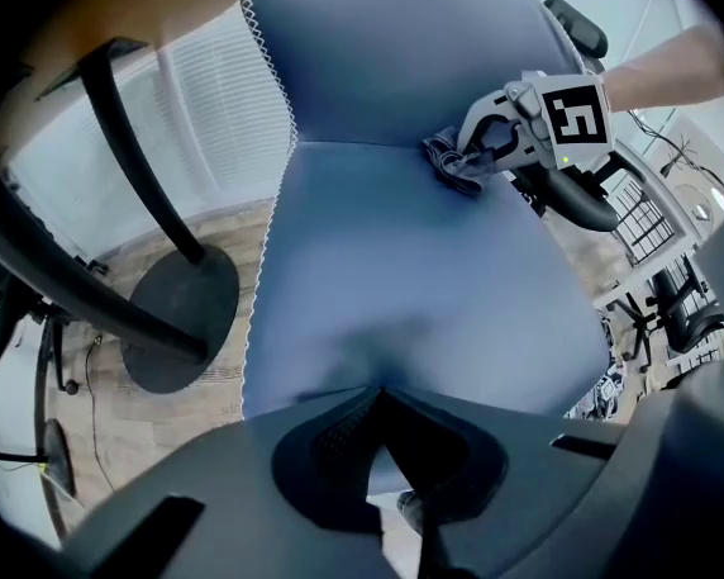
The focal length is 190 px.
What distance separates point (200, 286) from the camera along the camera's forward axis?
1.854 feet

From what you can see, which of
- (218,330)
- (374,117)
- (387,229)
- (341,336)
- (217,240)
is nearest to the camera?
(341,336)

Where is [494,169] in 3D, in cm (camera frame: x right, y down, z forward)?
(16.8, -15.8, 19.0)

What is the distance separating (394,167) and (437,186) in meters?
0.061

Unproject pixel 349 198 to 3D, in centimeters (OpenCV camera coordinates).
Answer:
(-1.3, -9.4, 18.8)

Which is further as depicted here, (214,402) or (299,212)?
(214,402)

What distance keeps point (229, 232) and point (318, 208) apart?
0.737 metres

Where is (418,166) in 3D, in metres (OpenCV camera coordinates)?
(0.075, -0.170, 0.230)

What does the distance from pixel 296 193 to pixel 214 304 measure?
0.561 meters

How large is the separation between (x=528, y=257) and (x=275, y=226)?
0.883 feet

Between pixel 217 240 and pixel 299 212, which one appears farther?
pixel 217 240

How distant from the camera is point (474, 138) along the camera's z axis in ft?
0.595

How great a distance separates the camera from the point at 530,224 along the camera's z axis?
20.2 cm

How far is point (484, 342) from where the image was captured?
124mm

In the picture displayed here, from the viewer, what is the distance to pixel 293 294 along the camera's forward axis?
13.4cm

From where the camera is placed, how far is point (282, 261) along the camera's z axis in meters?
0.147

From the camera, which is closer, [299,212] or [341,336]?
[341,336]

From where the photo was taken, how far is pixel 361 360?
0.378 ft

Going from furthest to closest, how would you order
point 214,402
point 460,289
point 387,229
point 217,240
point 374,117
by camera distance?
point 217,240
point 214,402
point 374,117
point 387,229
point 460,289

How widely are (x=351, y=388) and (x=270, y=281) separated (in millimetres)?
95

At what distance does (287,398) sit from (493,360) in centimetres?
14.2

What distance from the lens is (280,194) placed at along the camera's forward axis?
18.8 centimetres

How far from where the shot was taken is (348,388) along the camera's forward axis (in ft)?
0.349
